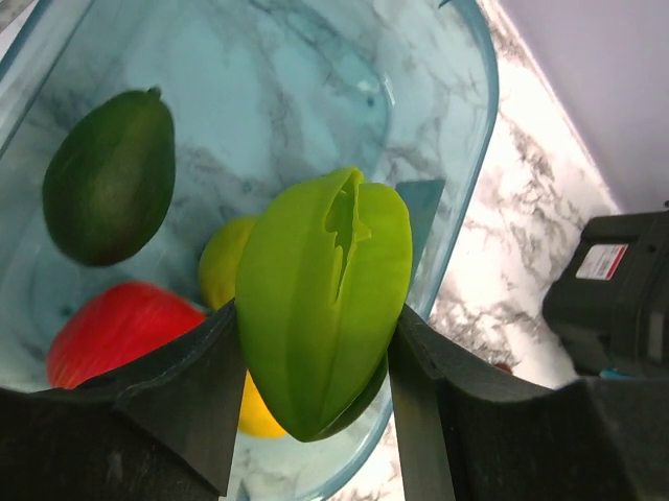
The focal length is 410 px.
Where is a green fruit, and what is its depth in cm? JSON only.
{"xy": [108, 188], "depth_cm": 19.6}
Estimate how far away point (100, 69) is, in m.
0.239
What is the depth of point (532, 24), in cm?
44.2
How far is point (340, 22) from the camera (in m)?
0.325
